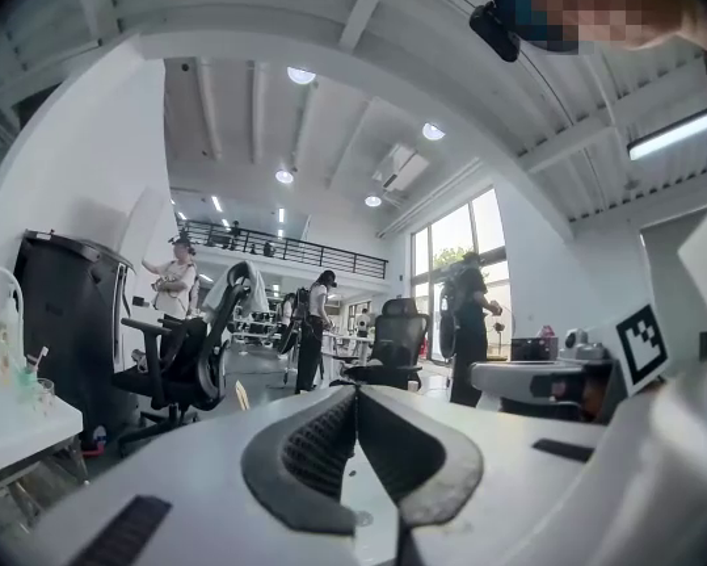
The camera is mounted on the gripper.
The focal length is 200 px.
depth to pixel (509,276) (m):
3.2
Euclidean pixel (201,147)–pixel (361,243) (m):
6.2
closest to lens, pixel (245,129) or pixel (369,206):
pixel (245,129)
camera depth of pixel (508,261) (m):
3.2
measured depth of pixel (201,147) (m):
4.5
